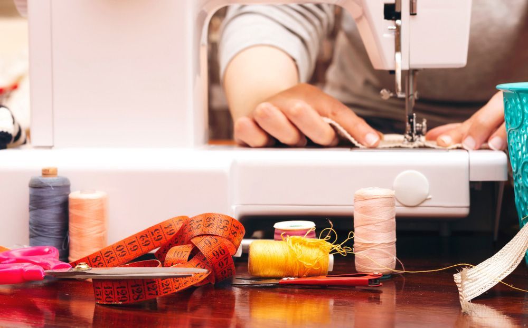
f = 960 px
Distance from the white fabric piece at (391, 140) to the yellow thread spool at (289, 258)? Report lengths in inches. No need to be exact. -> roughly 9in
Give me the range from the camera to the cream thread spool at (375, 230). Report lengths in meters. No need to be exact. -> roughly 0.72m
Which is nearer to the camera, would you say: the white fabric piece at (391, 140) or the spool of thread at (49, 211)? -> the spool of thread
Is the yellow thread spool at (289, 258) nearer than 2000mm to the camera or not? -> yep
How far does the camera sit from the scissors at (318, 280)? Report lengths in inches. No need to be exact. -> roughly 27in
